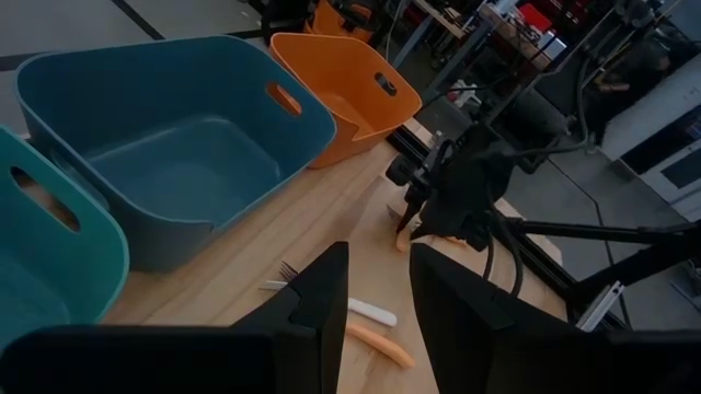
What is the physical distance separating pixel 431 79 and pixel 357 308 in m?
3.236

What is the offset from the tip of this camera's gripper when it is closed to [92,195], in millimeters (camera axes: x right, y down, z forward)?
(-196, -23, 141)

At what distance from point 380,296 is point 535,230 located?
0.396 m

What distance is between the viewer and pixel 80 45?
1587mm

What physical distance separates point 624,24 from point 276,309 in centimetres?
55.4

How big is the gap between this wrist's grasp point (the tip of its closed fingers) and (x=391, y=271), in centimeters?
40.8

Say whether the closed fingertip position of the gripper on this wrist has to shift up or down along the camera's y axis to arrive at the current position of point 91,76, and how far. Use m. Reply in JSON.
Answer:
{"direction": "up", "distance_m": 0.131}

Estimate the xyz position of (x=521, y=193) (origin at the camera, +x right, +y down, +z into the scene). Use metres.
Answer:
(1.418, -0.063, 2.965)

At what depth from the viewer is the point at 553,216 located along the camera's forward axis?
3.027 m

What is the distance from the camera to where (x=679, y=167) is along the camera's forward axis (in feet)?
14.678

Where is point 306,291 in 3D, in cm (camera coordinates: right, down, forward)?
(-0.9, 1.8, 7.1)

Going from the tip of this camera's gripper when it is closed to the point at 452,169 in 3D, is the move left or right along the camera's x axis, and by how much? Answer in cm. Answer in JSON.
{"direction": "right", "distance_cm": 10.7}

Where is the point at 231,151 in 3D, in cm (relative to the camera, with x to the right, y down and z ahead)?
(-16.3, -6.6, 47.6)

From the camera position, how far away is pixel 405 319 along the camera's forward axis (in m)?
0.466

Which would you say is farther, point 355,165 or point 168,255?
point 355,165

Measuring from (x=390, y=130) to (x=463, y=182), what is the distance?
233 millimetres

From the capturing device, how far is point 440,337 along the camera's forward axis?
0.080m

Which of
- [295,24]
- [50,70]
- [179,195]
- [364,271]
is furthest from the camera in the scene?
[295,24]

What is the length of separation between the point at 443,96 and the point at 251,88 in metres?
2.673

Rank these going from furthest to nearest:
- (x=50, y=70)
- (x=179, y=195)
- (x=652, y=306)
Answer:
1. (x=652, y=306)
2. (x=179, y=195)
3. (x=50, y=70)

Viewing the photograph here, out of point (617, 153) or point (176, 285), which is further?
point (617, 153)

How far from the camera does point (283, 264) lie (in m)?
0.414

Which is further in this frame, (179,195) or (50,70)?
(179,195)

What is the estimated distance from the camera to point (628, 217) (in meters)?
3.969

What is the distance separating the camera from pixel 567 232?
2.172 feet

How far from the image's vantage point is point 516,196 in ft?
9.386

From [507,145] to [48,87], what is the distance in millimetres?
436
